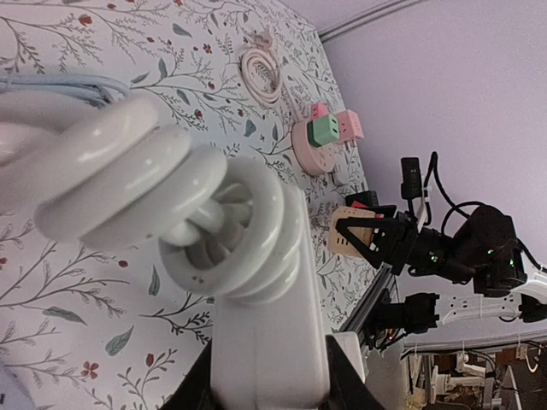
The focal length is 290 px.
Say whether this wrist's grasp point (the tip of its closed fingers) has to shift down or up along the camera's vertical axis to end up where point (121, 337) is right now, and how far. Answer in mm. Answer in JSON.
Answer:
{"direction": "down", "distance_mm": 56}

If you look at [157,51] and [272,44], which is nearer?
[157,51]

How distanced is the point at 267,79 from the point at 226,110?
0.140m

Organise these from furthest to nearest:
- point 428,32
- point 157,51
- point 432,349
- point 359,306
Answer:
point 432,349
point 428,32
point 359,306
point 157,51

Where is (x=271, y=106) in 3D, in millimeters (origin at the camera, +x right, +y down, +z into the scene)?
(1, -148, 441)

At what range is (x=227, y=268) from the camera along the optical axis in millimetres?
60

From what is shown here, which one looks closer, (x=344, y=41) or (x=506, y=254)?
(x=506, y=254)

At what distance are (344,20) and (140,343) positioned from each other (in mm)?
896

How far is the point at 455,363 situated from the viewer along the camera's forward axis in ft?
3.491

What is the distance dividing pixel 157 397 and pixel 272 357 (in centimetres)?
21.1

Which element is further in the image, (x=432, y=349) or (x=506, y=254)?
(x=432, y=349)

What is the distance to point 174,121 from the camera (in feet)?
0.930

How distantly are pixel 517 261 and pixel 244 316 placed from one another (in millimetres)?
437

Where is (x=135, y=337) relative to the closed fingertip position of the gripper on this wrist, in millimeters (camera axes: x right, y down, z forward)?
(-110, 58, 109)

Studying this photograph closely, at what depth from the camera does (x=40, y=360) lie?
0.137 metres

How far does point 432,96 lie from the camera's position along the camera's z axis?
0.659 m

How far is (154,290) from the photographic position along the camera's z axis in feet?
0.748

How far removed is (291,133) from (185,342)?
1.161 ft

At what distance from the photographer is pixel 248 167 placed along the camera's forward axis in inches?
2.55

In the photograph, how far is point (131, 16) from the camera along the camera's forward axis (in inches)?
9.95

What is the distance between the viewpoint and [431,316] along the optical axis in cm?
51.6

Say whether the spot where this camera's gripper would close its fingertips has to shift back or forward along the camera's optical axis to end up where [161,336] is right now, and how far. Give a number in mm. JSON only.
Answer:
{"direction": "forward", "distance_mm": 129}

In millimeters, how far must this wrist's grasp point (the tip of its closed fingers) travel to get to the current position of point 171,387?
187

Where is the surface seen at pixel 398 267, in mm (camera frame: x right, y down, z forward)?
(159, 83, 332)

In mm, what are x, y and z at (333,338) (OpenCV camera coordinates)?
(21, 46, 88)

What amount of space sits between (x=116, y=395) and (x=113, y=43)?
31.8 cm

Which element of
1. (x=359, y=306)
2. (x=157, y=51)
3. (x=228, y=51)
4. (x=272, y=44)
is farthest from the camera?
(x=359, y=306)
